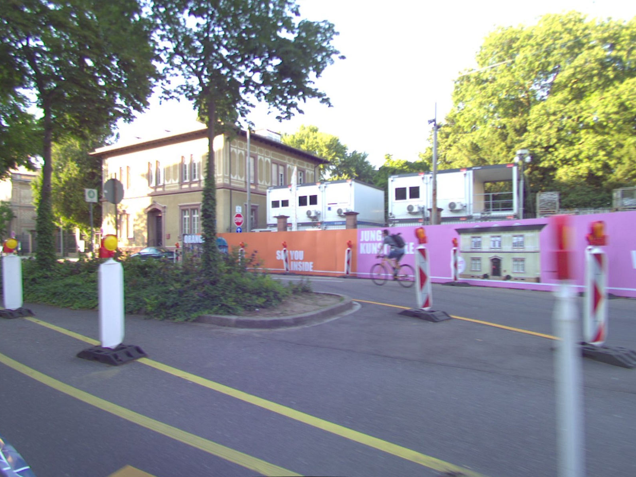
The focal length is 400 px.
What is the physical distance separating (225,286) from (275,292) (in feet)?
3.11

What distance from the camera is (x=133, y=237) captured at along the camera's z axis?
3650cm

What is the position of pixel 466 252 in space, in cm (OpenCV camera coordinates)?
(482, 45, 1308)

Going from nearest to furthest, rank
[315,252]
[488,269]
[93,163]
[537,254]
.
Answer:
[537,254], [488,269], [315,252], [93,163]

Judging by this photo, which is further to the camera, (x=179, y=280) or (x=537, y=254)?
(x=537, y=254)

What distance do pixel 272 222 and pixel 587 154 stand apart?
23287 millimetres

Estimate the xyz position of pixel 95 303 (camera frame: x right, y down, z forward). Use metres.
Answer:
(-4.68, 1.33, 8.21)

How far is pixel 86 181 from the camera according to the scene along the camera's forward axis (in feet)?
131

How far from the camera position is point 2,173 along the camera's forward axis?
13.8 metres

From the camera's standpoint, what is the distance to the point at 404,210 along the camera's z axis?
25366mm

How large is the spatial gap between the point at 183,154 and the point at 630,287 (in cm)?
3115

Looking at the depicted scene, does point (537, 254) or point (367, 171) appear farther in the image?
point (367, 171)

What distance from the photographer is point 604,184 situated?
30.4 m

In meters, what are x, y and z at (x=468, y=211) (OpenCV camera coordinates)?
(8.73, -1.54, 23.47)

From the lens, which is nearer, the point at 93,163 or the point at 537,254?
the point at 537,254

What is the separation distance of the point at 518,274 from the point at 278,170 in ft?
92.5

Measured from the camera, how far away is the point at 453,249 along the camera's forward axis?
1346 cm

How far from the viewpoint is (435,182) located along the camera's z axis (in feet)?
80.6

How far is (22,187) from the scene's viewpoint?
51.5 m

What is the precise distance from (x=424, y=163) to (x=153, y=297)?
31838 mm

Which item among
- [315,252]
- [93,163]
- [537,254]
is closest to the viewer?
[537,254]

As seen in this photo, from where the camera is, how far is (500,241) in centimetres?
1214

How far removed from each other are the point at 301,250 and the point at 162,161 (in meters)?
22.0
